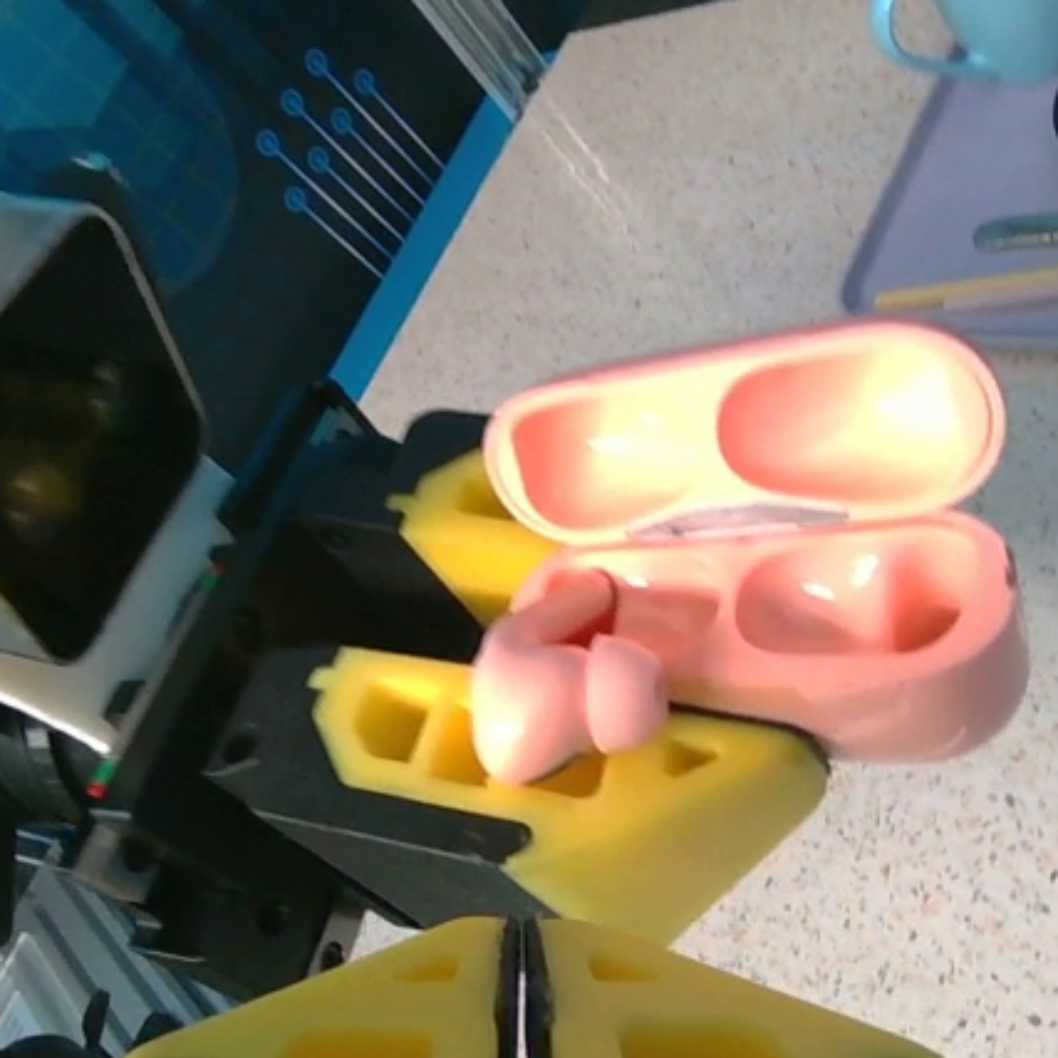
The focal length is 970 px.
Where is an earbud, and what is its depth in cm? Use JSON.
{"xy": [556, 695], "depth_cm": 10.9}
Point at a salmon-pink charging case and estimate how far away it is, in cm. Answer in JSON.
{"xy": [759, 489], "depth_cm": 10.8}
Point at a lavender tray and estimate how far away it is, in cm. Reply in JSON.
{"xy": [984, 159], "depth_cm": 46.9}
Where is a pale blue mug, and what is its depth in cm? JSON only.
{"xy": [1017, 43], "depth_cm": 45.1}
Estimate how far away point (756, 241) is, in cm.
54.7
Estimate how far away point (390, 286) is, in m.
0.798
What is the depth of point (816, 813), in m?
0.392
